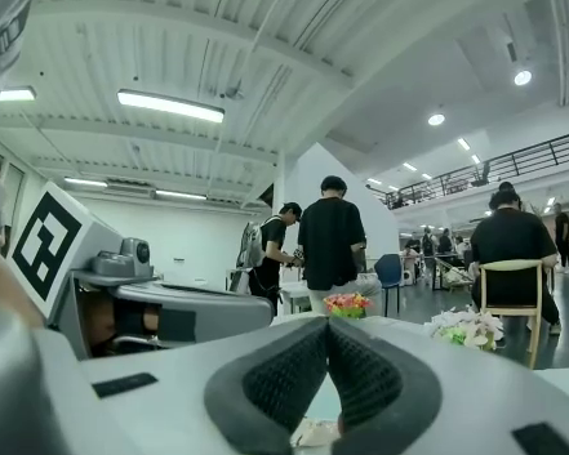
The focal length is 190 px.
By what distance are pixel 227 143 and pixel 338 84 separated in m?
1.975

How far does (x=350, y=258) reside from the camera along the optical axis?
51.39 inches

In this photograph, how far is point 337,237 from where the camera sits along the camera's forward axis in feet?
4.325

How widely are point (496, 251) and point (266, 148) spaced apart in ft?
10.616

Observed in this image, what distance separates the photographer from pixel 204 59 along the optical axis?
59.64 inches

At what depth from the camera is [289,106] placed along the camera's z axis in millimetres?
2153

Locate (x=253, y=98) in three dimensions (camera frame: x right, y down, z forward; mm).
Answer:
(-412, -1484, 2050)

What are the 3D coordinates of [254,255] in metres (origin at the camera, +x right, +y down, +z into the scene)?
(-0.250, 0.236, 1.643)

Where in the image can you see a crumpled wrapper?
(314, 428)

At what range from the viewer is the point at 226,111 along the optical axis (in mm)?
2275

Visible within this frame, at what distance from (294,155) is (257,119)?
77.4 cm

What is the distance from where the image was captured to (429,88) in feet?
12.194

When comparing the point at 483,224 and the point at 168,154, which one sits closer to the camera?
the point at 483,224

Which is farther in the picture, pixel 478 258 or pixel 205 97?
pixel 205 97

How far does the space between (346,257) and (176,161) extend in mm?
3762

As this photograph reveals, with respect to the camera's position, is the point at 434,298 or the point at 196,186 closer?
the point at 434,298

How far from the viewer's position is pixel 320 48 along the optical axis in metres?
1.343

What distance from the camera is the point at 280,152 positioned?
9.966ft
